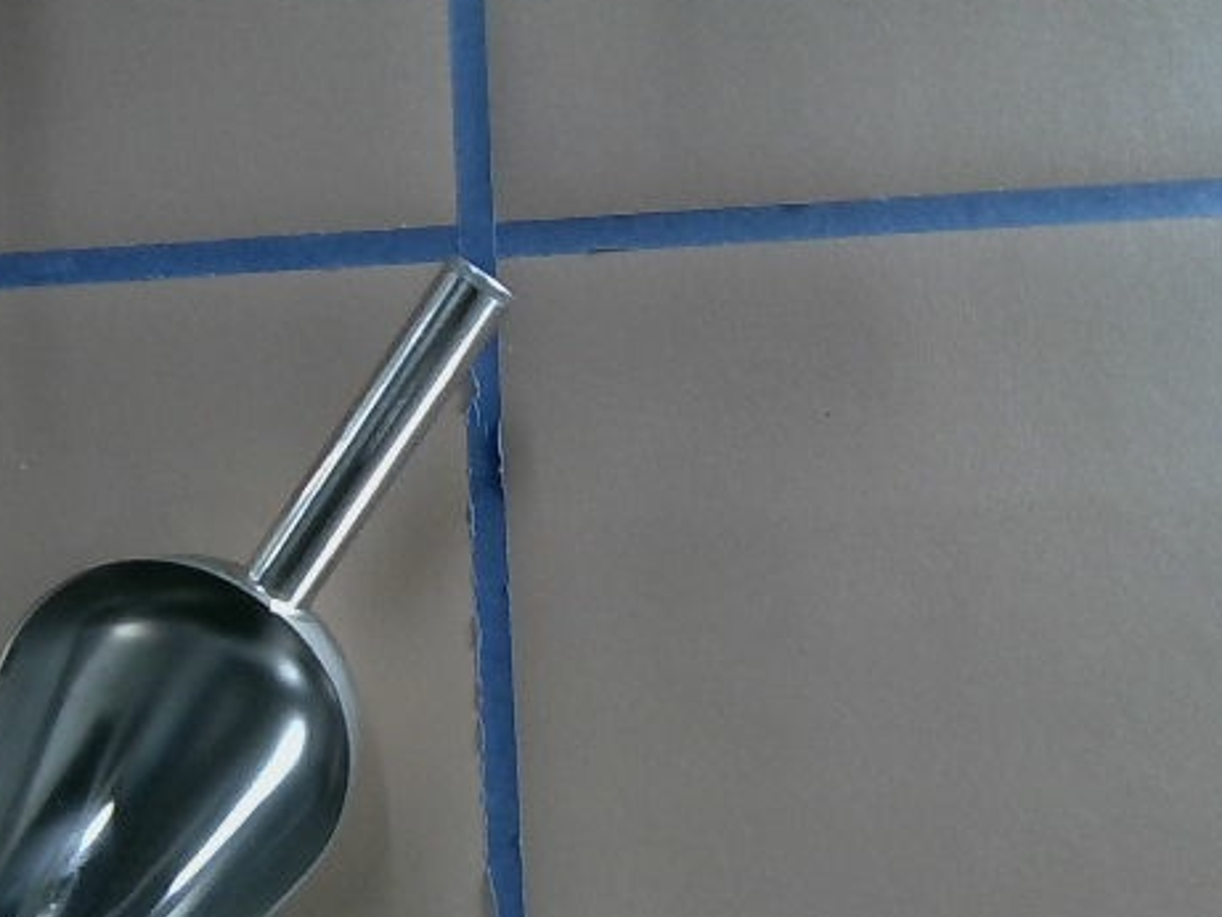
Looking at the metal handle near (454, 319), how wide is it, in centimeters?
1.7

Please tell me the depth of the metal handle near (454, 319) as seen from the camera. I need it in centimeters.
29.0

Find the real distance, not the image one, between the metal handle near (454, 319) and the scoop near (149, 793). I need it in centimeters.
14.5

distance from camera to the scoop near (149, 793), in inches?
12.6

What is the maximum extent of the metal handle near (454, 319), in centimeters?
9.4

